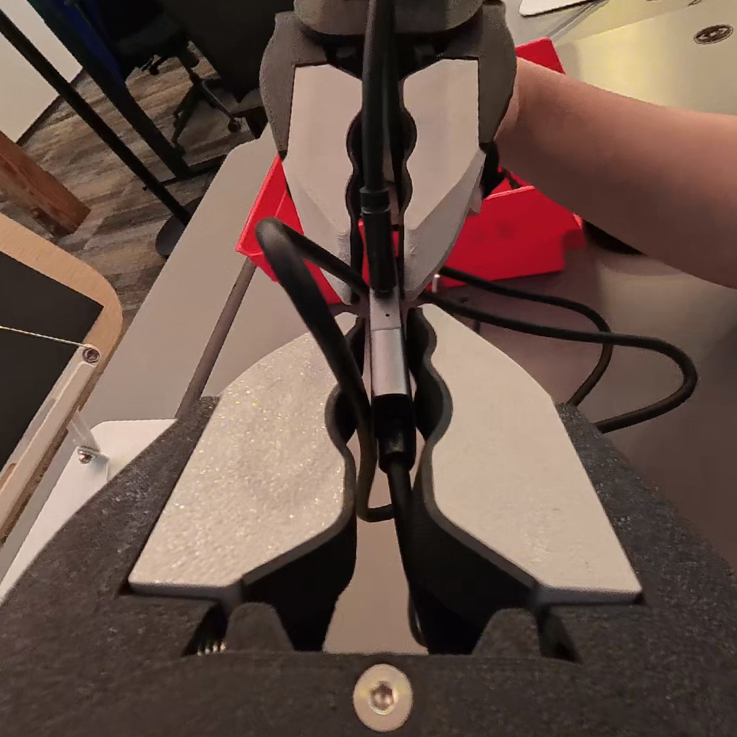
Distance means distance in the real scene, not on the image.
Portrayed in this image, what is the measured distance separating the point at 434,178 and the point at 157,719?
0.148m

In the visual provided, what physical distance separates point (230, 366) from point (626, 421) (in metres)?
0.377

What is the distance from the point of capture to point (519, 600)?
6.4cm

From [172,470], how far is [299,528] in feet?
0.079

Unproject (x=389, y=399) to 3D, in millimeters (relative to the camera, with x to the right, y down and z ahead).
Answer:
(5, 6, 105)

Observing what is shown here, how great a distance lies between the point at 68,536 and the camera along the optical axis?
7.1 cm

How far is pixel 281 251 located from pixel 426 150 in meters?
0.103

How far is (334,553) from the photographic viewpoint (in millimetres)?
72

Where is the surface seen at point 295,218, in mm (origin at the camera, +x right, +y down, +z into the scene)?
(-77, -161, 528)

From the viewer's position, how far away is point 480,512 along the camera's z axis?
0.073 metres

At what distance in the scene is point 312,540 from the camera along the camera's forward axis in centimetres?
7.0

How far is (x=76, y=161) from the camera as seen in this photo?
362.4 centimetres

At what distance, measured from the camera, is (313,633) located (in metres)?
0.340

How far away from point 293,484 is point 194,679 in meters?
0.030

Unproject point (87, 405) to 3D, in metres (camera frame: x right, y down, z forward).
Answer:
(-0.327, 0.042, 0.599)

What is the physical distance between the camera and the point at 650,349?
348mm

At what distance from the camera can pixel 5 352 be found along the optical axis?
0.359 meters
